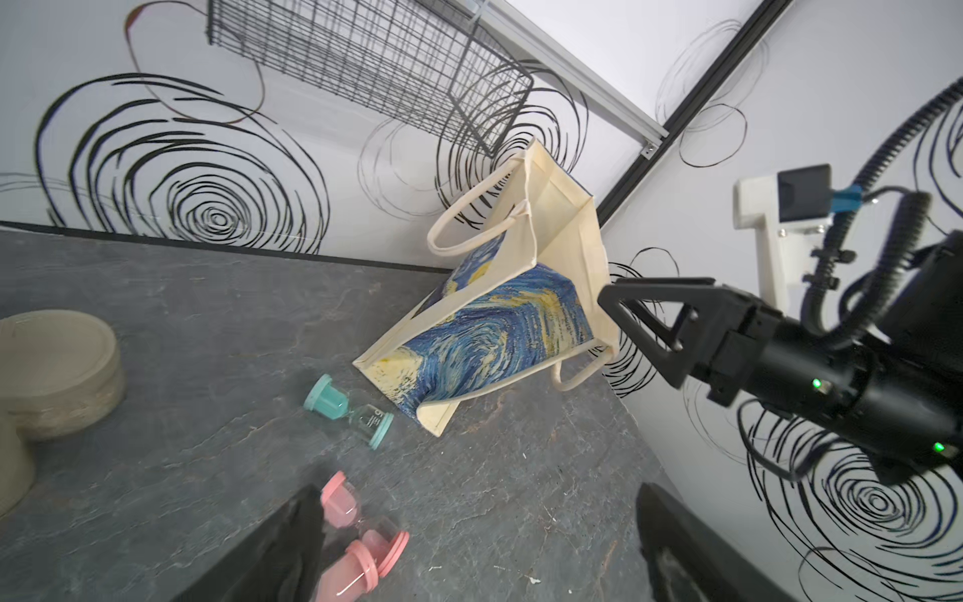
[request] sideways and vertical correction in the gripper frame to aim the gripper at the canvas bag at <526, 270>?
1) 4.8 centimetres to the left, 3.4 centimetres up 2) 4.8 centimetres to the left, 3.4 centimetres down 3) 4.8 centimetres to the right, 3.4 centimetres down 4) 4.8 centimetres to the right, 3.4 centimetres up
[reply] 3
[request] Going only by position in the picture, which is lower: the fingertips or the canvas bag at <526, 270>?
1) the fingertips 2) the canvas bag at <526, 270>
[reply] 1
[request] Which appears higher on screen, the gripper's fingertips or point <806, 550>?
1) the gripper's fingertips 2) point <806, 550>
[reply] 1
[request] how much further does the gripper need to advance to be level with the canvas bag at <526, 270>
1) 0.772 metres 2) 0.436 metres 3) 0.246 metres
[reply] 3
